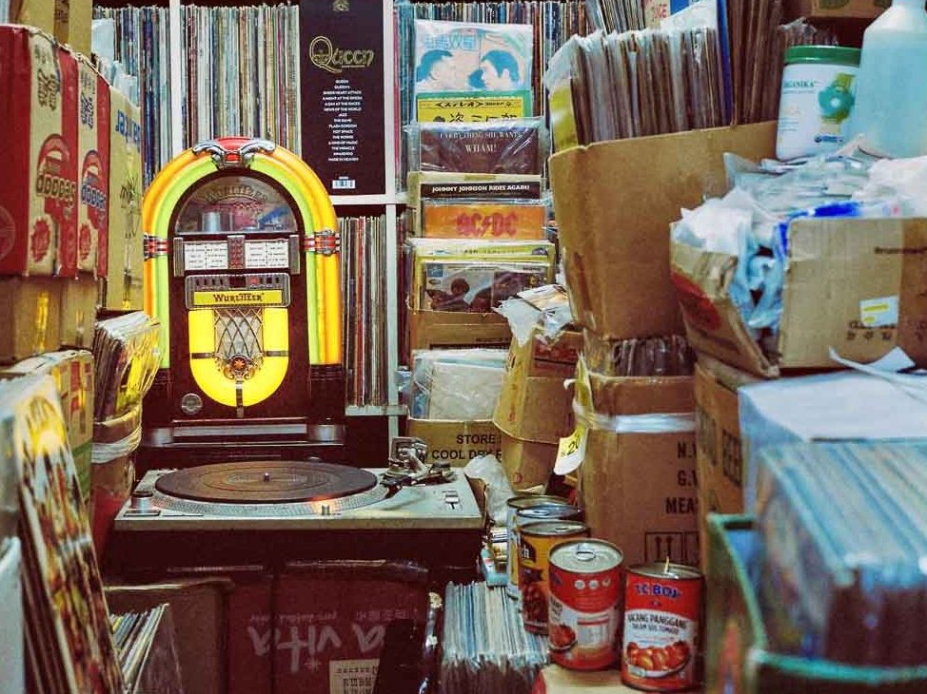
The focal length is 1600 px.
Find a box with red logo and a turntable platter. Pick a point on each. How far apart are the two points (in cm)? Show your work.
Box with red logo: at (23, 152), depth ≈ 158.2 cm
Turntable platter: at (266, 483), depth ≈ 215.7 cm
Offset in the image plane ≈ 42.3 cm
Depth offset = 215.7 - 158.2 = 57.5 cm
Total distance = √(offset in the image plane² + depth offset²) = √(42.3² + 57.5²) = 71.4 cm
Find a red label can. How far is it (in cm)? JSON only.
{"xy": [584, 603], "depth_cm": 159.7}
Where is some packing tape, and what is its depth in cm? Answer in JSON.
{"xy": [636, 421], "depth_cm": 173.3}
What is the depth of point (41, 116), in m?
1.611
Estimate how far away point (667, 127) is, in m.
1.754
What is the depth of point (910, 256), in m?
1.454
